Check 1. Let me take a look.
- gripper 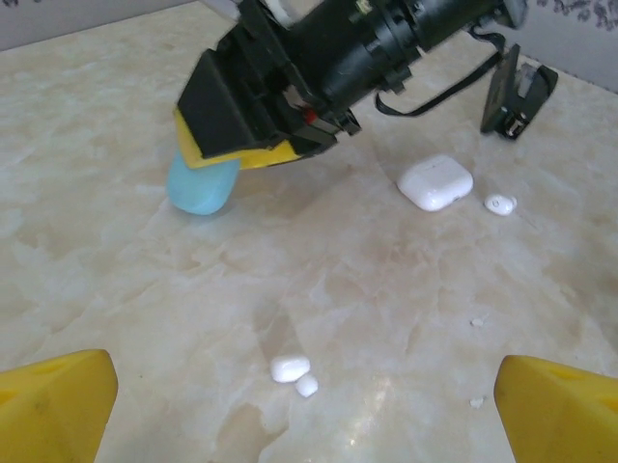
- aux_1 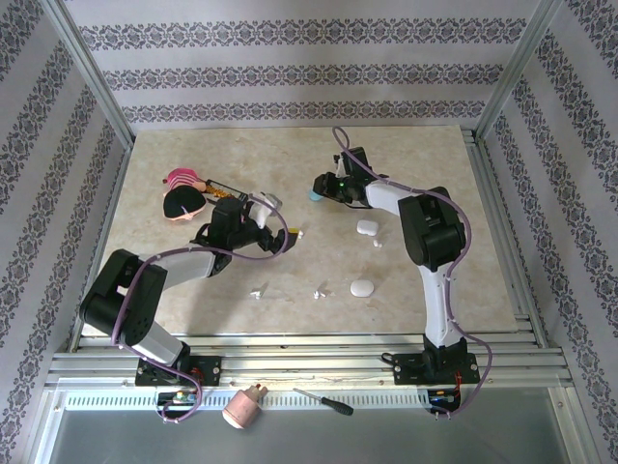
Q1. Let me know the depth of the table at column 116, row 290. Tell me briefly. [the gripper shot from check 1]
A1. Depth: 22.4 centimeters.

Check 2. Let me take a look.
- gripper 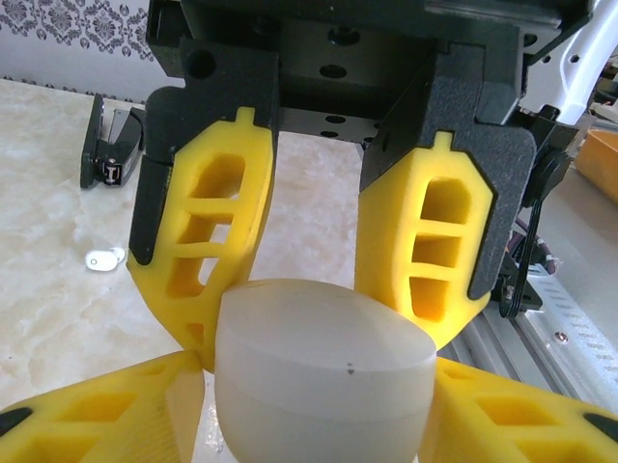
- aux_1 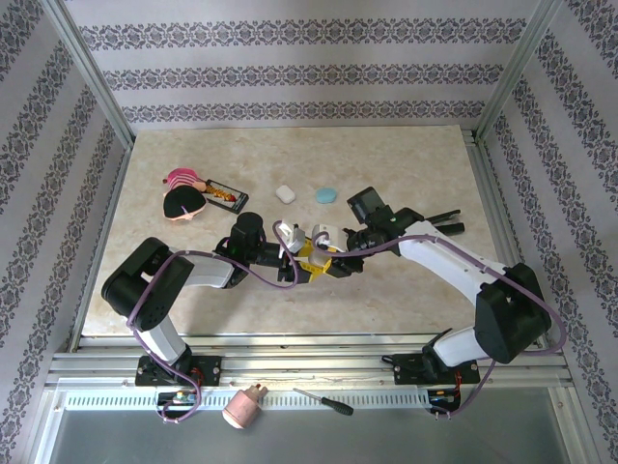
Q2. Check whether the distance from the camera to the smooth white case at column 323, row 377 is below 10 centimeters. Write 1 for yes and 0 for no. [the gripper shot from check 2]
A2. 1

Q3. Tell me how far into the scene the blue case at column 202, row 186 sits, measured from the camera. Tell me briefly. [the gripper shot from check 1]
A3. Estimated at 24.3 centimeters.

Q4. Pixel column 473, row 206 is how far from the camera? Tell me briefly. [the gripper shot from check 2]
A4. Roughly 8.3 centimeters.

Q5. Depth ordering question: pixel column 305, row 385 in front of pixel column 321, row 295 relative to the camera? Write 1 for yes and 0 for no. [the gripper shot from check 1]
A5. 1

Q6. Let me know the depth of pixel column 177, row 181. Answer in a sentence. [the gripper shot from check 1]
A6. Pixel column 177, row 181 sits about 25.0 centimeters away.

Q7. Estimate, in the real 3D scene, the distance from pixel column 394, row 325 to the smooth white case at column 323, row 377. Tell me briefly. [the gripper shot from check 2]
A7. Best guess: 2.2 centimeters.

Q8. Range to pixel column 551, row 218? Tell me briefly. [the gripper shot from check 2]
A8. 50.9 centimeters, roughly.

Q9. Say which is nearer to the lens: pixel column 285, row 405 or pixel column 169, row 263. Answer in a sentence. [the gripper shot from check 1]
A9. The closer one is pixel column 285, row 405.

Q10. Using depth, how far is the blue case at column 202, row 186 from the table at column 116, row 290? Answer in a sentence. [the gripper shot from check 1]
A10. It comes to 8.2 centimeters.

